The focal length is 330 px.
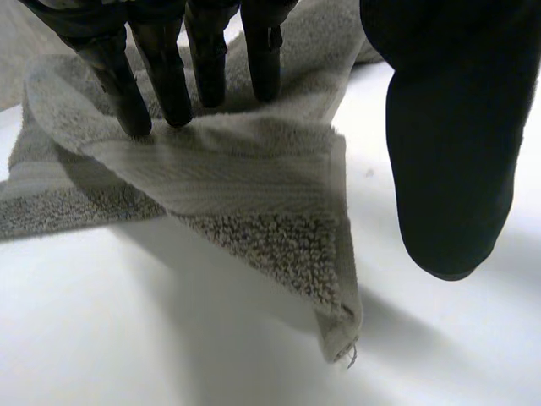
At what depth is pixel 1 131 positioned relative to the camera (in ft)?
1.76

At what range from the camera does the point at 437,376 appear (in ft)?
0.50

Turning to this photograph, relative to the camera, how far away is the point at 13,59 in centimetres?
62.3

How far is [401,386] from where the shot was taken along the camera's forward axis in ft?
0.49
